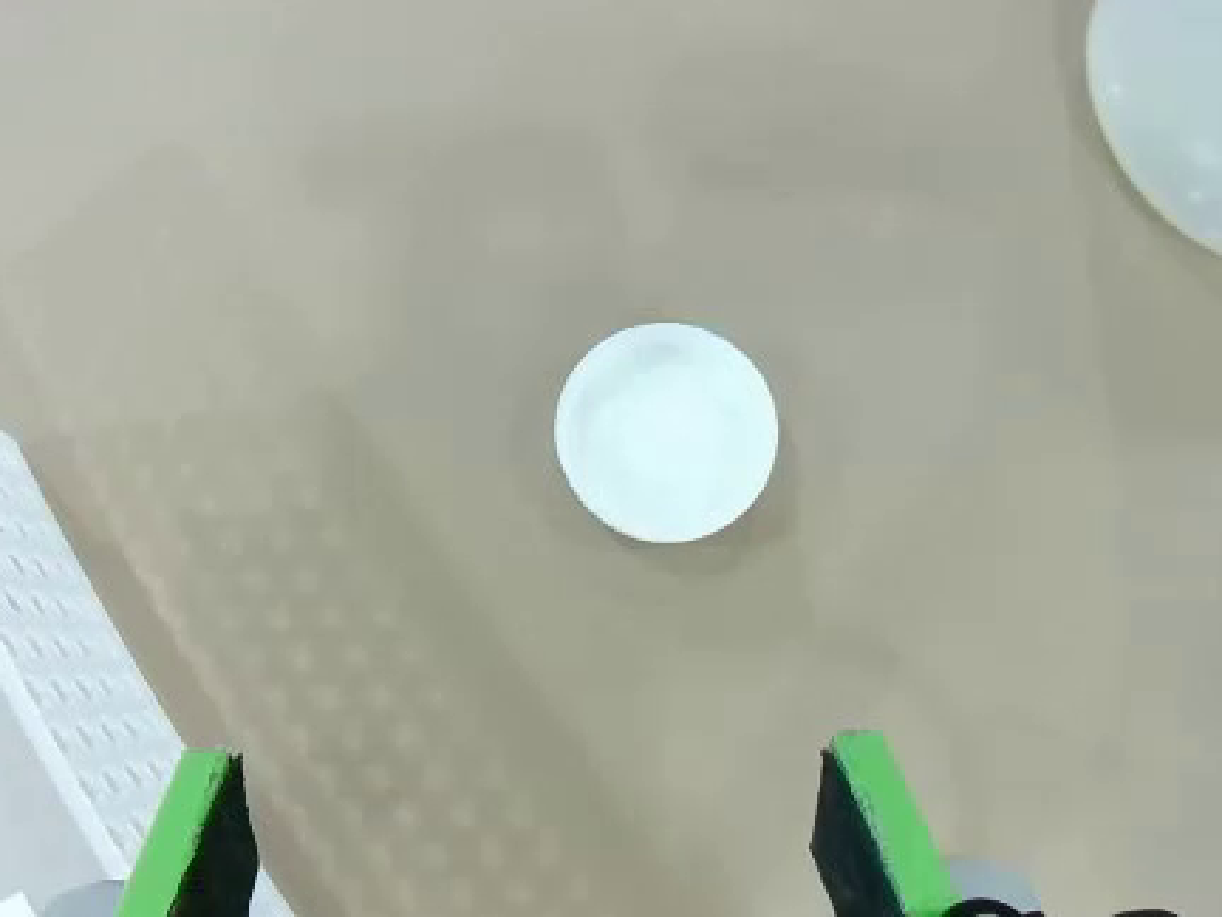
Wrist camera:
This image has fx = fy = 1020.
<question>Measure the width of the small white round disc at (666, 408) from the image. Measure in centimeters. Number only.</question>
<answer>5.5</answer>
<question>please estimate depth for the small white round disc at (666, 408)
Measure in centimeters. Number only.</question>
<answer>24.9</answer>
